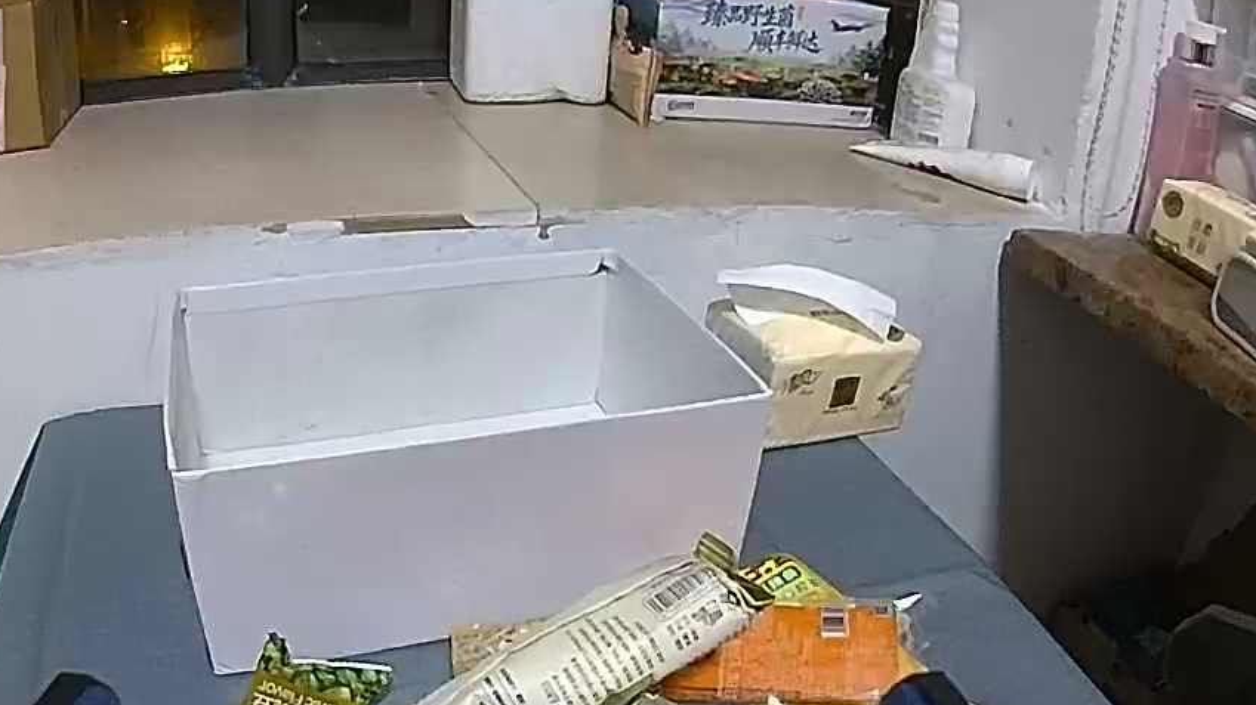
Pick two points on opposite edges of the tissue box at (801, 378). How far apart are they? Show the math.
Real size ≈ 10.5 cm
Edge pixels: (785, 445), (821, 297)
Apparent size = √((821 - 785)² + (445 - 297)²) = 152 px
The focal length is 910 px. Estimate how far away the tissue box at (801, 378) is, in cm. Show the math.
Distance from the camera = focal length × real size / apparent size = 910 × 10.5 / 152 = 62.9 cm
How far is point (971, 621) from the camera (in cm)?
45.9
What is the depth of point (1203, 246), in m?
0.662
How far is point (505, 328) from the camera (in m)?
0.594
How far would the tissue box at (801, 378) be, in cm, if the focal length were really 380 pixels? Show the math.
Distance from the camera = focal length × real size / apparent size = 380 × 10.5 / 152 = 26.2 cm
